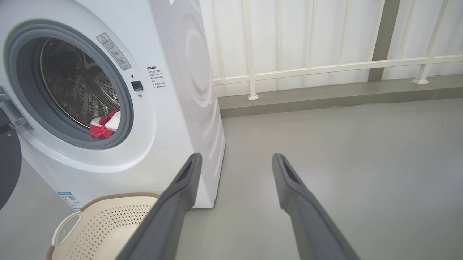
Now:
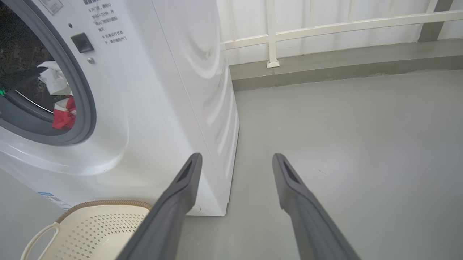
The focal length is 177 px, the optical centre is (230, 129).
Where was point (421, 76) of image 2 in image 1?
[366, 108]
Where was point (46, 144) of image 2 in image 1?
[84, 149]
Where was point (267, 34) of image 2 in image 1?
[248, 75]
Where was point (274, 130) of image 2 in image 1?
[252, 148]
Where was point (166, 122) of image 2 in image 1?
[179, 131]
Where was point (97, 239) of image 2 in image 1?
[107, 231]
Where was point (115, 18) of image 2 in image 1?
[162, 76]
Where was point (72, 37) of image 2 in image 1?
[131, 82]
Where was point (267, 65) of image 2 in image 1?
[249, 98]
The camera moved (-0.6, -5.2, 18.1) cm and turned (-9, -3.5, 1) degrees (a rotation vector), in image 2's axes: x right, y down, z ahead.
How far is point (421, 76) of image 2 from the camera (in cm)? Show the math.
Same point in image 1: (366, 108)
Lens distortion: too large to triangulate
Estimated depth ~ 74.6 cm
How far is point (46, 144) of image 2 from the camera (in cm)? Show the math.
Same point in image 1: (84, 149)
Lens distortion: too large to triangulate
Estimated depth ~ 36.8 cm
